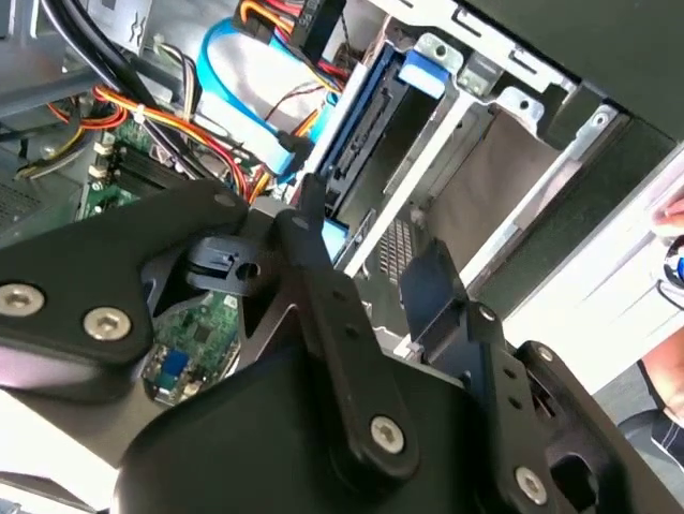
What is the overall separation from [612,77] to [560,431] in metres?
0.11

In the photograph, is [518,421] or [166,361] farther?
[166,361]

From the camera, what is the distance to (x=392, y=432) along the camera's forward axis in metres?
0.07

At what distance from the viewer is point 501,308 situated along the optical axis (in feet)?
0.58

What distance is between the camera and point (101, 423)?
0.06 meters

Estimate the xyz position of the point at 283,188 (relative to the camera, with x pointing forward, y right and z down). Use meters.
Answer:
(0.272, -0.037, -0.044)

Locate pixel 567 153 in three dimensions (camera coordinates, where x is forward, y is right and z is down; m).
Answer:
(0.149, 0.080, -0.037)

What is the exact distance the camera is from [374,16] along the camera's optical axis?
0.27m

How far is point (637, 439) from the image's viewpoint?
24.20 inches

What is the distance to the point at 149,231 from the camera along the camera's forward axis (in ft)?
0.29

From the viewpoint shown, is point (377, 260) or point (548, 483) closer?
point (548, 483)

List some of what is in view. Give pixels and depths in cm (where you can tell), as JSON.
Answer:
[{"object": "disk", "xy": [368, 118], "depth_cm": 16.5}, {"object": "blue ribbon cable", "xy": [210, 72]}, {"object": "silver cage", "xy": [513, 172]}]

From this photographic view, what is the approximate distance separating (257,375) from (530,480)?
0.05m

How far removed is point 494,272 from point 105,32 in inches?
9.82

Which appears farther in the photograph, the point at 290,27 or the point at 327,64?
the point at 327,64

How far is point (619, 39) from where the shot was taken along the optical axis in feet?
0.41

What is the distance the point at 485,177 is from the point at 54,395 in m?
0.25

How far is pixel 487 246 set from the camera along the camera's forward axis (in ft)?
0.56
